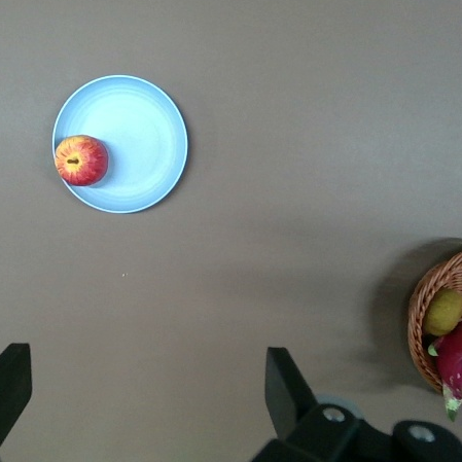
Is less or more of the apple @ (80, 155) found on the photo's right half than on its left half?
less
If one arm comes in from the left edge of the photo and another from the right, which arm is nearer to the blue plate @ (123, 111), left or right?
left
